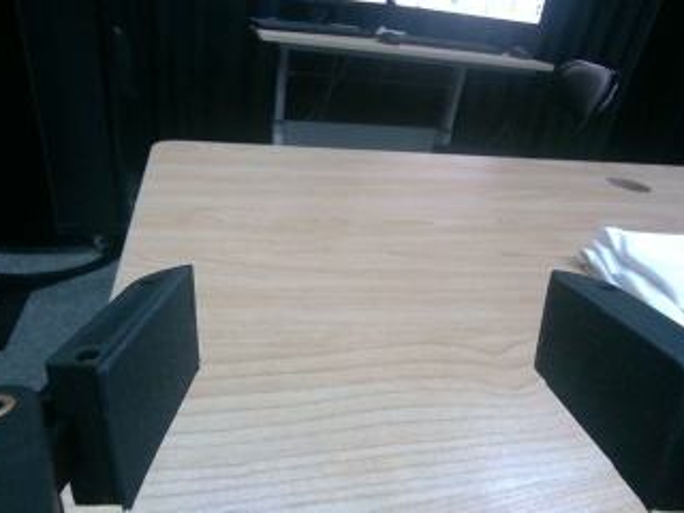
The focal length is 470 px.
> please estimate depth for the spot at 400,210
In centimeters, please.
40.9
> depth check: the spot at 591,219 beyond the spot at 492,95?
no
> Check which of the spot at 402,422 and the spot at 682,43 is farther from the camera.
spot at 682,43
> How far apart, point to point, are the spot at 471,340 and the spot at 682,43 in centimeters?
230.2
> In this picture, how far from the camera is the spot at 387,107 in centimeters?
206.2
> the depth at the spot at 471,340 in centimeters?
26.0
